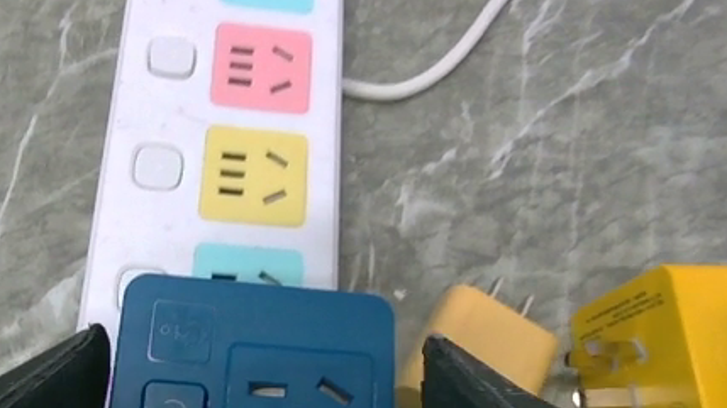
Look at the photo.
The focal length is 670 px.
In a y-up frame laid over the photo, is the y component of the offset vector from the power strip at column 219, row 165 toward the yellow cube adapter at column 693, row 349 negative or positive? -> negative
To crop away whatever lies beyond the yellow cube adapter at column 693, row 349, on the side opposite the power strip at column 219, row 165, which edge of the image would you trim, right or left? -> right
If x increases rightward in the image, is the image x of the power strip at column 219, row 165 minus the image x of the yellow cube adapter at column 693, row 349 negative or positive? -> negative
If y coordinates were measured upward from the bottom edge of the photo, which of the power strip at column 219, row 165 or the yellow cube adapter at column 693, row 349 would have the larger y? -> the power strip
